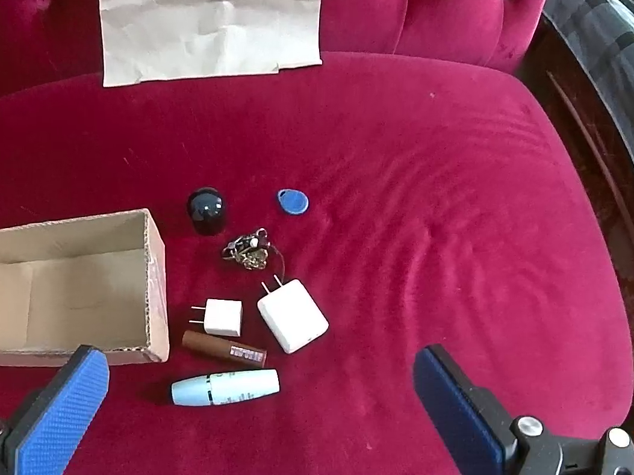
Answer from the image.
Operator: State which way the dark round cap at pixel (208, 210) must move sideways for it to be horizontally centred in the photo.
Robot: right
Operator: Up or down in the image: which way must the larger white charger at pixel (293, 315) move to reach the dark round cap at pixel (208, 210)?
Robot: up
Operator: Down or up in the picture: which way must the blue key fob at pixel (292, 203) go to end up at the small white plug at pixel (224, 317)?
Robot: down
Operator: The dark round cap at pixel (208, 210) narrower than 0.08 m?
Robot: yes
